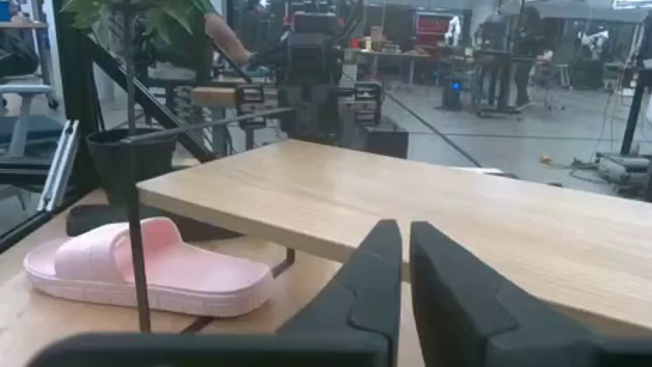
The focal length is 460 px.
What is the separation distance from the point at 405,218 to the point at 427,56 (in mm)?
4347

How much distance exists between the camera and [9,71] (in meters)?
0.83

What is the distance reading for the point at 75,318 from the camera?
1.400 feet

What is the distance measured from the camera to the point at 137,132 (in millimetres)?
731

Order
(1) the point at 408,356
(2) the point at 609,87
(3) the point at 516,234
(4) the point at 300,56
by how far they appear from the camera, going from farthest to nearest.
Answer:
(2) the point at 609,87
(4) the point at 300,56
(1) the point at 408,356
(3) the point at 516,234

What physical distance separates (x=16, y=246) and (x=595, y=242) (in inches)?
24.04

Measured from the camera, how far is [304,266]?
538 millimetres

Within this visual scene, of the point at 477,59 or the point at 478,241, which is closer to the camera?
the point at 478,241

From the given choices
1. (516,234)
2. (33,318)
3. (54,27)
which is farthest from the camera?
(54,27)

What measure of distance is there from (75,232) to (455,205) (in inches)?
18.21

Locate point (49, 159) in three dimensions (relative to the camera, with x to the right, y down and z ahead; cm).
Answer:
(-46.0, -4.0, 79.7)

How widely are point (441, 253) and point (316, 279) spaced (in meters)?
0.43

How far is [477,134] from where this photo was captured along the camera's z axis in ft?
14.33

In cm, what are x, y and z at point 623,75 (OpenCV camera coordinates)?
(275.7, -100.4, 403.5)

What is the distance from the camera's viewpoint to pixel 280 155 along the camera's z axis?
1.404ft

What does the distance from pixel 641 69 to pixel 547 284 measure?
13.557 feet

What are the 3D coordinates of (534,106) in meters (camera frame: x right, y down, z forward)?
(2.017, -0.747, 4.285)

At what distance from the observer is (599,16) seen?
157.44 inches

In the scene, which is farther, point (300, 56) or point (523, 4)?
point (523, 4)

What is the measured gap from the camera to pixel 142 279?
351 mm

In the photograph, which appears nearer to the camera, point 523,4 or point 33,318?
point 33,318

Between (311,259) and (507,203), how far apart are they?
0.28 meters

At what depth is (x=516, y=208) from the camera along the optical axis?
318mm
